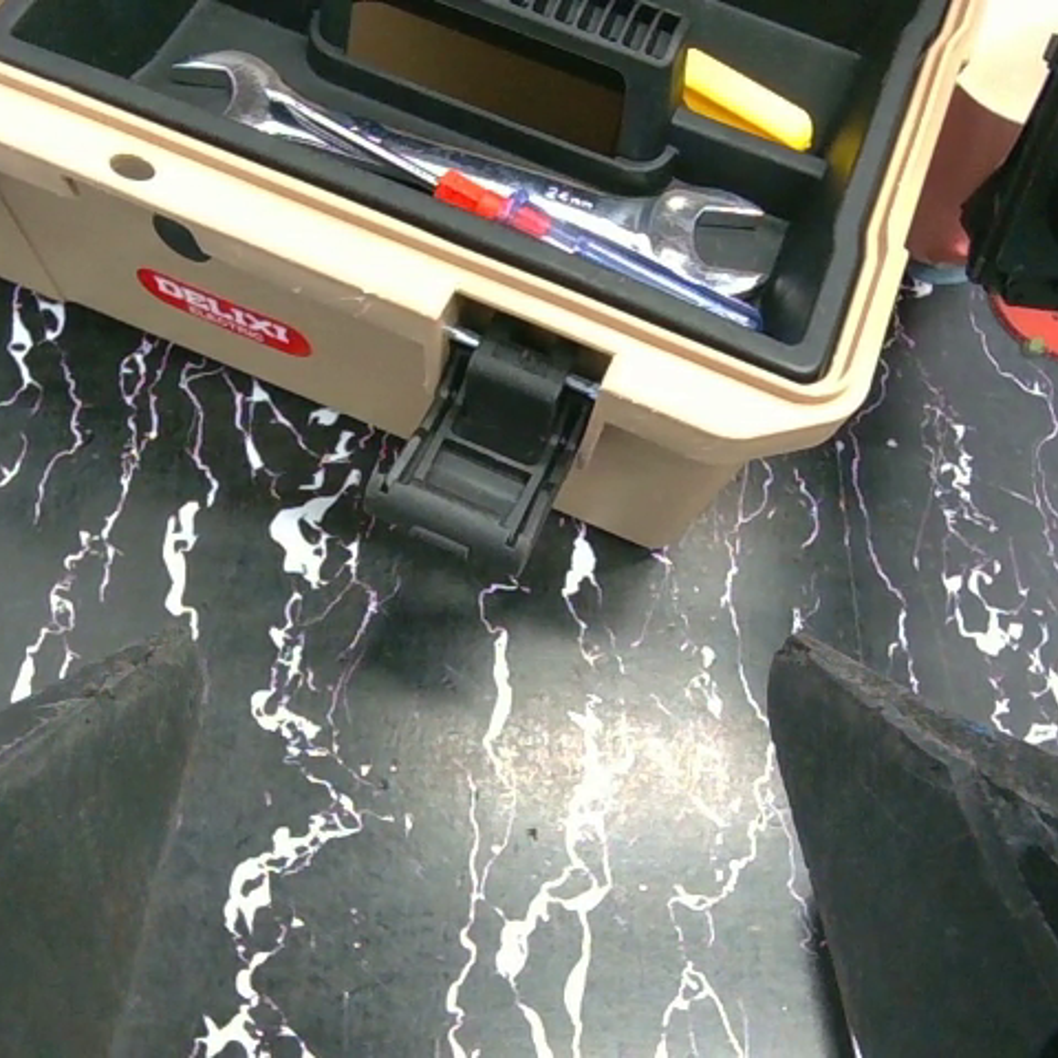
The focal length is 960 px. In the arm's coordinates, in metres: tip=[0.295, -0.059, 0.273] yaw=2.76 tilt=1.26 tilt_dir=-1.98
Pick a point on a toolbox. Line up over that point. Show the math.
Toolbox: at (38, 131)
Spot straight below the gripper: (438, 815)
Error right in the picture ≈ -0.130 m
Error up in the picture ≈ 0.178 m
Picture right, in the arm's axes = (cos(yaw), sin(yaw)) = (cos(2.76), sin(2.76)) = (-0.928, 0.372)
Picture up, in the arm's axes = (-sin(yaw), cos(yaw)) = (-0.372, -0.928)
Move = error right · picture right + error up · picture up = -0.130 · (-0.928, 0.372) + 0.178 · (-0.372, -0.928) = (0.054, -0.214) m
Target = tip + move = (0.295, -0.059) + (0.054, -0.214) = (0.349, -0.273) m
Distance to move = √(0.054² + (-0.214)²) = 0.221 m
Lined up already (within 0.02 m)? 0.221 ≥ 0.02, so no
